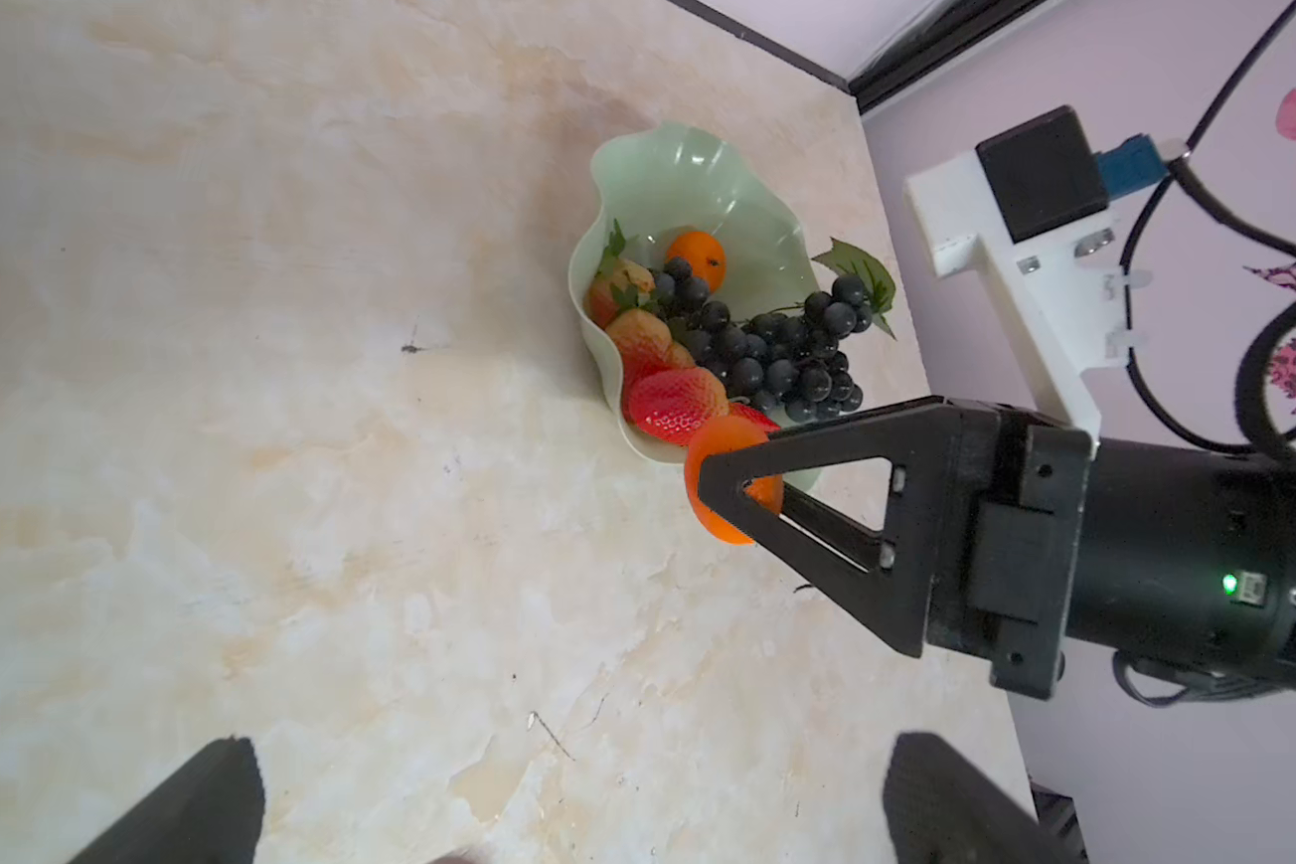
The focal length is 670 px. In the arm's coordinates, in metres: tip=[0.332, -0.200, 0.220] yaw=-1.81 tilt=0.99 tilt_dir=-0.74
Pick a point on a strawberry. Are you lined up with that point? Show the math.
Strawberry: pixel (673, 399)
Spot straight below the gripper: (233, 711)
Offset right in the image ≈ 0.176 m
Offset up in the image ≈ 0.136 m
Image right, in the arm's axes = (cos(yaw), sin(yaw)) = (cos(-1.81), sin(-1.81)) = (-0.237, -0.972)
Image up, in the arm's axes = (-sin(yaw), cos(yaw)) = (0.972, -0.237)
Move = offset right × image right + offset up × image up = 0.176 × (-0.237, -0.972) + 0.136 × (0.972, -0.237) = (0.090, -0.203) m
Target = tip + move = (0.332, -0.200) + (0.090, -0.203) = (0.422, -0.403) m
Distance to move = √(0.090² + (-0.203)²) = 0.222 m
Lined up (within 0.02 m)? 0.222 ≥ 0.02, so no
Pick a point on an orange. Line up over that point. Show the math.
Orange: pixel (727, 432)
Spot straight below the gripper: (233, 711)
Offset right in the image ≈ 0.121 m
Offset up in the image ≈ 0.088 m
Image right, in the arm's axes = (cos(yaw), sin(yaw)) = (cos(-1.81), sin(-1.81)) = (-0.237, -0.972)
Image up, in the arm's axes = (-sin(yaw), cos(yaw)) = (0.972, -0.237)
Move = offset right × image right + offset up × image up = 0.121 × (-0.237, -0.972) + 0.088 × (0.972, -0.237) = (0.057, -0.138) m
Target = tip + move = (0.332, -0.200) + (0.057, -0.138) = (0.389, -0.338) m
Distance to move = √(0.057² + (-0.138)²) = 0.149 m
Lined up before the move (within 0.02 m)? 0.149 ≥ 0.02, so no
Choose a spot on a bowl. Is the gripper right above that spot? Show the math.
Bowl: pixel (673, 175)
Spot straight below the gripper: (233, 711)
Offset right in the image ≈ 0.206 m
Offset up in the image ≈ 0.291 m
Image right, in the arm's axes = (cos(yaw), sin(yaw)) = (cos(-1.81), sin(-1.81)) = (-0.237, -0.972)
Image up, in the arm's axes = (-sin(yaw), cos(yaw)) = (0.972, -0.237)
Move = offset right × image right + offset up × image up = 0.206 × (-0.237, -0.972) + 0.291 × (0.972, -0.237) = (0.234, -0.269) m
Target = tip + move = (0.332, -0.200) + (0.234, -0.269) = (0.566, -0.469) m
Distance to move = √(0.234² + (-0.269)²) = 0.357 m
Lined up (within 0.02 m)? 0.357 ≥ 0.02, so no
